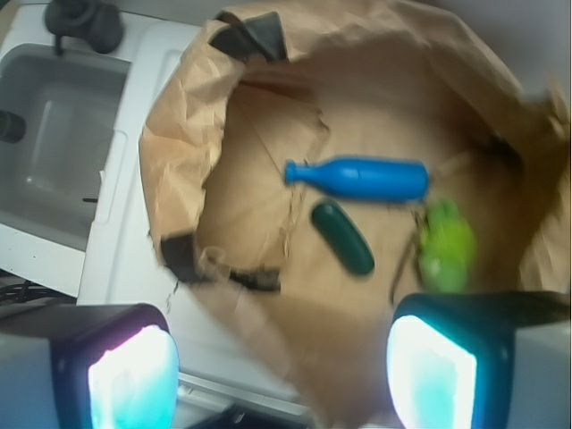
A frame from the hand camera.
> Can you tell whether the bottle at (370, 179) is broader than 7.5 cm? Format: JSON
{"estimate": false}
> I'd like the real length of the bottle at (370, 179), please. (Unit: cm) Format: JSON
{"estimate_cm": 11.0}
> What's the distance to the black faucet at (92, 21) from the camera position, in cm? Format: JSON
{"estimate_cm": 23.1}
